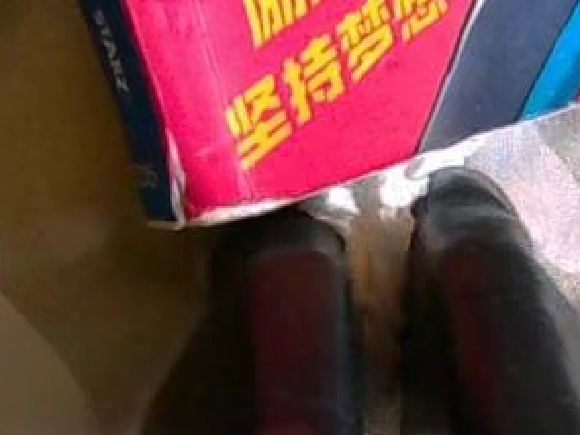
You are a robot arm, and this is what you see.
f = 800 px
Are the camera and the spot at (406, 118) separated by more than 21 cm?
no
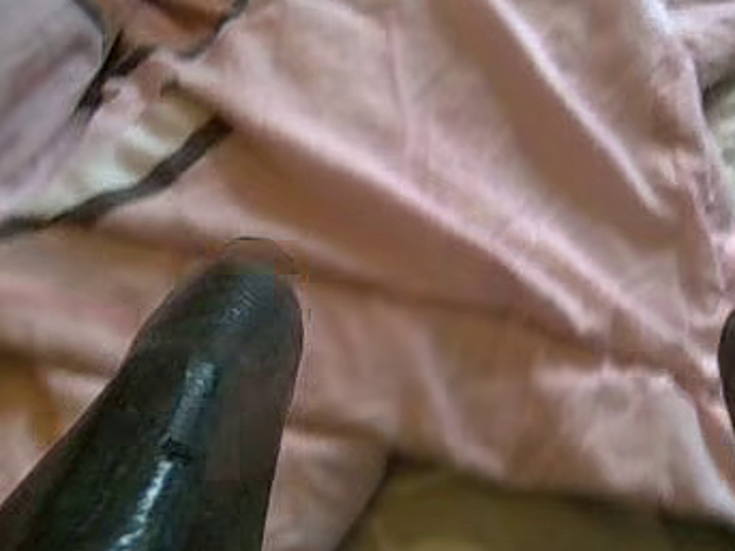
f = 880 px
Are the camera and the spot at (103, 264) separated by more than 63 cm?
no
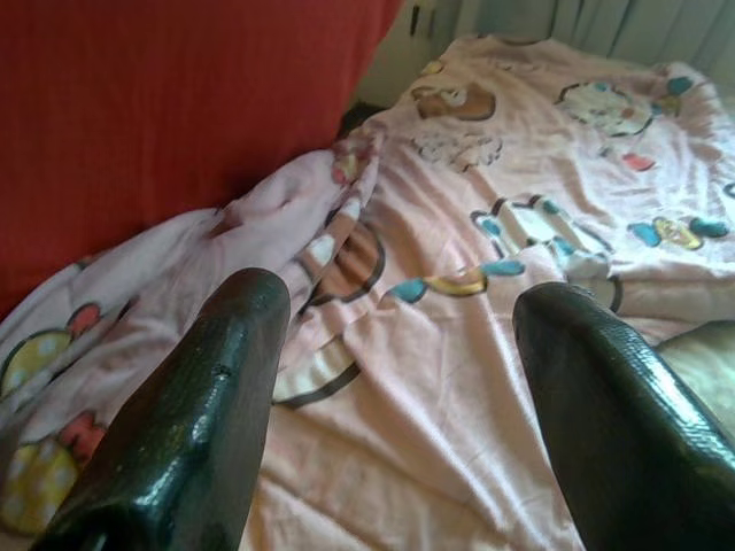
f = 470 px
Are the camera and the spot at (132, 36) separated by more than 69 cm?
no
